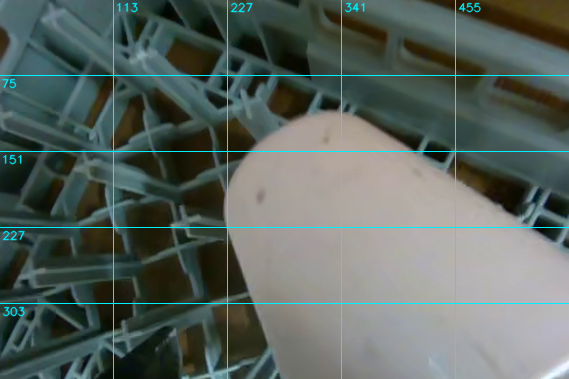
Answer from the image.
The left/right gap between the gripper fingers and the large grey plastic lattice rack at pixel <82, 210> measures 131 millimeters left.
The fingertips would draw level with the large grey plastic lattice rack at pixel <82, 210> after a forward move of 156 millimeters.
